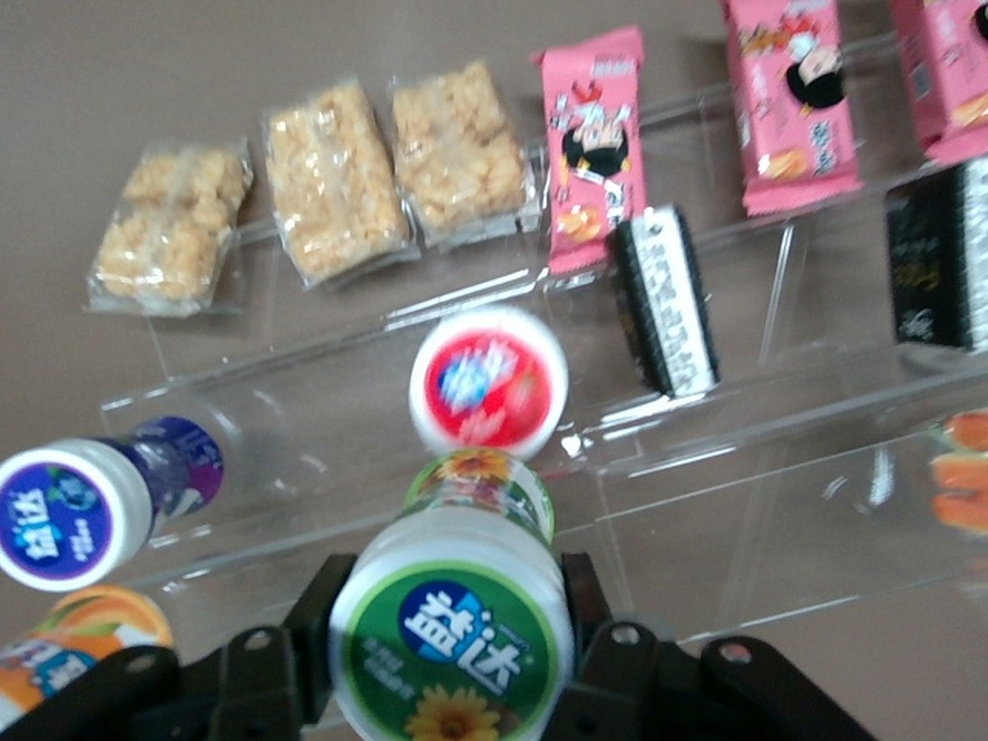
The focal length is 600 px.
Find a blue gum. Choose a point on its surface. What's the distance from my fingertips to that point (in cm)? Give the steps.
Where the fingertips would meet: at (463, 575), depth ≈ 15.5 cm
Blue gum: at (77, 510), depth ≈ 21.5 cm
Ahead = object depth - fingertip depth = 21.5 - 15.5 = 6.0 cm
Right of the fingertips ≈ -14.5 cm
Down from the fingertips ≈ -0.3 cm
Distance = sqrt(ahead^2 + right^2 + down^2) = sqrt(6.0^2 + (-14.5)^2 + (-0.3)^2) = 15.7 cm
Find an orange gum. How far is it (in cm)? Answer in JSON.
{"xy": [71, 642], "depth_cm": 20.3}
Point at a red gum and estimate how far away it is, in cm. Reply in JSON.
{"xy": [487, 383], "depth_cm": 20.6}
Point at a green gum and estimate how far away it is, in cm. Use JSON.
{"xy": [450, 624], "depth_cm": 12.3}
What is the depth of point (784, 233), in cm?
36.3
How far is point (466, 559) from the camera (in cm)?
12.2
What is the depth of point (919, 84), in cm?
30.8
